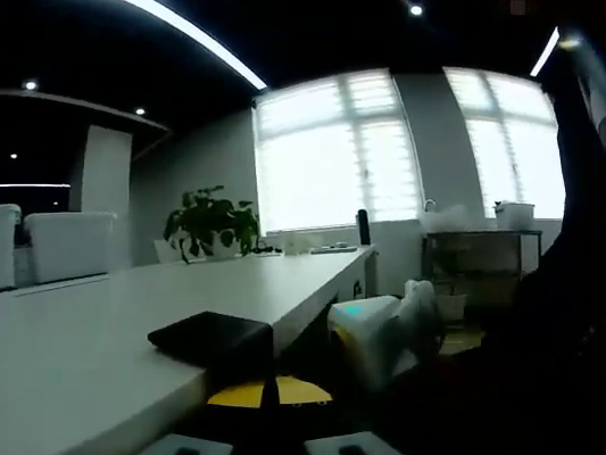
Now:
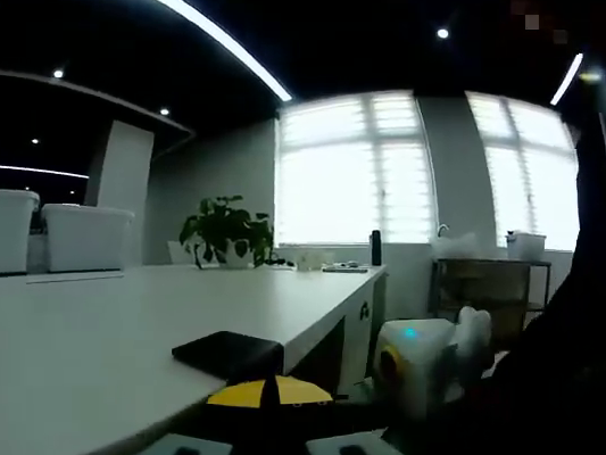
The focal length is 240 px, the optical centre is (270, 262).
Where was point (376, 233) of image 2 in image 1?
[363, 213]
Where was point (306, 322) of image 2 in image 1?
[296, 301]
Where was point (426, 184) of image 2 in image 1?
[409, 161]
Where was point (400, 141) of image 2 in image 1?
[380, 120]
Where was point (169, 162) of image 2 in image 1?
[149, 161]
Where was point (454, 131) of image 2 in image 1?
[433, 106]
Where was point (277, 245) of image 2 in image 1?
[265, 233]
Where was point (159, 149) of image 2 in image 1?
[138, 150]
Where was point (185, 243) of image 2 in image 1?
[170, 239]
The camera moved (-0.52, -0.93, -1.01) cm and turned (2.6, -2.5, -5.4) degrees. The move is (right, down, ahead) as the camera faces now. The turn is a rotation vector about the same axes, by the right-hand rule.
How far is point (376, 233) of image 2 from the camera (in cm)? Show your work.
Match in image 1: (363, 213)
Lens distortion: too large to triangulate
Estimated depth ≈ 141.0 cm
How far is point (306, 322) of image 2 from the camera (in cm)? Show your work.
Match in image 1: (296, 301)
Lens distortion: small
Without the rotation = (296, 301) rotated by (-2.6, 2.5, 5.4) degrees = (303, 315)
Disparity in y = 315 - 322 = -7 px, too small to triangulate
Estimated depth ≈ 20.9 cm
